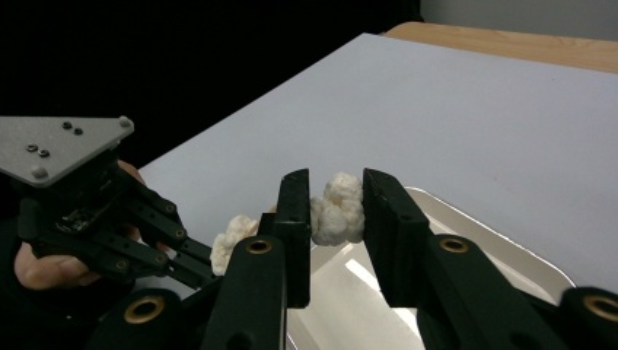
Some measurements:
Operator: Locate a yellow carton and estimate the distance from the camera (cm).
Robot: Not in the image
Operator: Find the depth of the spot at pixel (599, 187). Use cm. Digits only.
Robot: 22.7
Operator: Give me the depth of the tray at (494, 247). Use cm. Digits only.
Robot: 21.2
Operator: So how far is the spot at pixel (35, 286) from the spot at pixel (570, 254) (cm)? Digits only.
Robot: 33.9
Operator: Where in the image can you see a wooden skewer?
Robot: Can't see any wooden skewer
